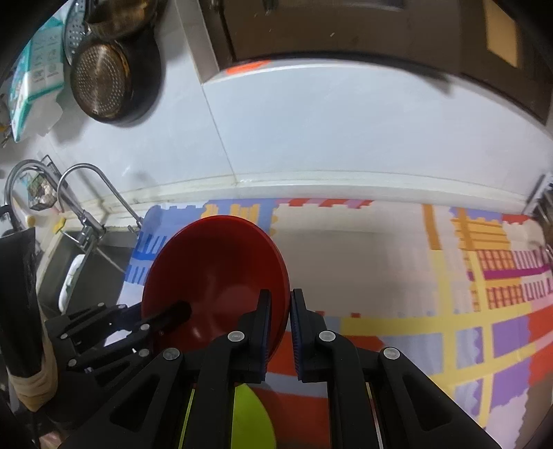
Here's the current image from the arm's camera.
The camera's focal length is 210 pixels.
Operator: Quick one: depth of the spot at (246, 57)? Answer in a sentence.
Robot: That's 0.234 metres.
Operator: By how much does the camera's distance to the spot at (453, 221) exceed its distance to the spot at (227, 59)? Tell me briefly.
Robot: Something like 0.054 metres.
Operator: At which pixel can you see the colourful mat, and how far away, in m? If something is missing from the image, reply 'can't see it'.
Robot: (397, 276), 0.269 metres
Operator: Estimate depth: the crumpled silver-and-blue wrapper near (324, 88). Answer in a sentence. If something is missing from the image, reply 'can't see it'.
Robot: can't see it
